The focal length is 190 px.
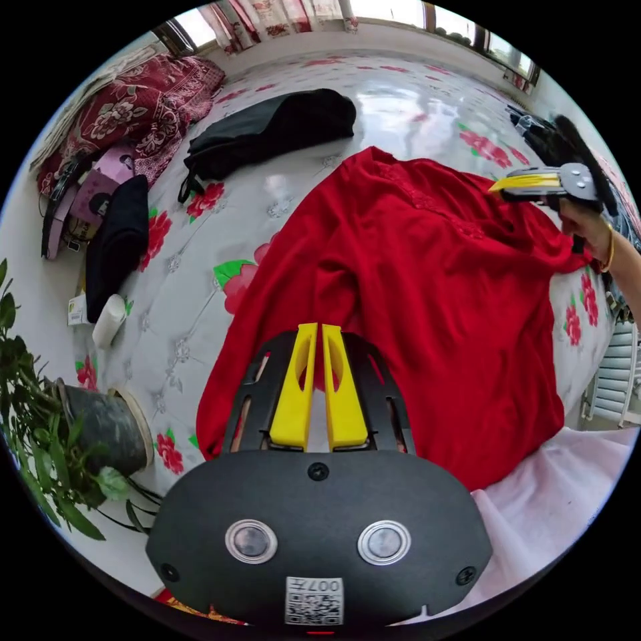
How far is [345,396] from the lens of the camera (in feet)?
0.250

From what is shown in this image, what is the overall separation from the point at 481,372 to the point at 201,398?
0.320 metres

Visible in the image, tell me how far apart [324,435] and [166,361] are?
236mm

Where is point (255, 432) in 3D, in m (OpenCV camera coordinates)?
(-0.025, 0.039, 0.060)

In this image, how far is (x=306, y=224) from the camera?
19.3 cm

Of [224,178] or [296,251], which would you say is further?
[224,178]

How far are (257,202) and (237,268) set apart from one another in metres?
0.099

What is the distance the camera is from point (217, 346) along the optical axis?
0.199 metres

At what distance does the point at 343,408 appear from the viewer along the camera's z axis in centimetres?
7.1

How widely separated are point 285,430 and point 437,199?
275 mm

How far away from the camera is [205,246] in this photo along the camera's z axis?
0.216m

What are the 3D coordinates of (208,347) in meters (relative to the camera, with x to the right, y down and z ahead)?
(-0.137, 0.026, 0.200)

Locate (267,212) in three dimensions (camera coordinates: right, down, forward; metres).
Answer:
(-0.070, -0.143, 0.207)

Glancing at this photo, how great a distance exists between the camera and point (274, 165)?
0.712ft

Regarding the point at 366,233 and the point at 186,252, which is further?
the point at 186,252

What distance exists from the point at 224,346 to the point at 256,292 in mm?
69

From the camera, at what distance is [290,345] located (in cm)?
10.0

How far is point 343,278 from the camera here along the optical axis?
0.590 ft

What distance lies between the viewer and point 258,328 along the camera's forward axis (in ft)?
0.619

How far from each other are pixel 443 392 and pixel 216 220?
0.352 m

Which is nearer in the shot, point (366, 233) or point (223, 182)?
point (366, 233)
